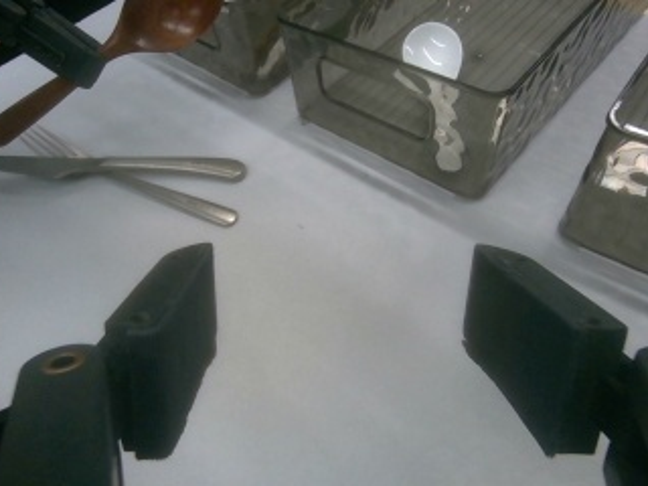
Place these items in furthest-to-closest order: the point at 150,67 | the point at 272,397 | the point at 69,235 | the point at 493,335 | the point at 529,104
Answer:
1. the point at 150,67
2. the point at 69,235
3. the point at 529,104
4. the point at 272,397
5. the point at 493,335

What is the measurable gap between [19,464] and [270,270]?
20.8cm

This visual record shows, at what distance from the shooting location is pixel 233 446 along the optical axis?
20.1 cm

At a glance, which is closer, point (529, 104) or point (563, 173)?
point (529, 104)

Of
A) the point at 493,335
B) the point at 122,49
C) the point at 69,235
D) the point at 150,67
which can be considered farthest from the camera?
the point at 150,67

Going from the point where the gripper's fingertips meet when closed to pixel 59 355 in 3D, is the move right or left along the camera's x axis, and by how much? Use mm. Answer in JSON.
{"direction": "left", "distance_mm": 44}

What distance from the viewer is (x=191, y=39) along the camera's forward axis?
0.881 ft

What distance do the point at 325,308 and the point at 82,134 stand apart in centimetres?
26.2

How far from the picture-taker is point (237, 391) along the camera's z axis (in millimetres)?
216

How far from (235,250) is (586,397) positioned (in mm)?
218

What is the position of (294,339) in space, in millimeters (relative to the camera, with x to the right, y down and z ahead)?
(-16, 50, 229)

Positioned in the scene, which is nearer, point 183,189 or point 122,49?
point 122,49

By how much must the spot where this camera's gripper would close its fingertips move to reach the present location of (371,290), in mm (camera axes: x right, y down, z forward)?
(23, 19, 128)

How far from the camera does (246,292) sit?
24.9cm

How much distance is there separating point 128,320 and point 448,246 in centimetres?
21.0

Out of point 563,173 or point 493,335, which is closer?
point 493,335

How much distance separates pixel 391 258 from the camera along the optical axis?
25.1 centimetres

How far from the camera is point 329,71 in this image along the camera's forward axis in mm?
275

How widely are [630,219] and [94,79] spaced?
294 mm

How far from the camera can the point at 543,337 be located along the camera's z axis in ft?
0.250

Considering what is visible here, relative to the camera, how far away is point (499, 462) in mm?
187

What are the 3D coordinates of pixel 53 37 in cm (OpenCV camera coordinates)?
(-15.0, -11.4, 23.5)

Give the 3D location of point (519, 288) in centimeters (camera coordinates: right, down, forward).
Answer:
(3.6, 0.8, 8.3)

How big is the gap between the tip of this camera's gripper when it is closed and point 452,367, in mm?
127

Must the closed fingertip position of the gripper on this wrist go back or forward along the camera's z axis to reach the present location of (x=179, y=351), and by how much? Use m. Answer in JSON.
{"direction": "back", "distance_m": 0.039}

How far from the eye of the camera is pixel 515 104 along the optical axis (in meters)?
0.219

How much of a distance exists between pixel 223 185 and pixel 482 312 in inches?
9.25
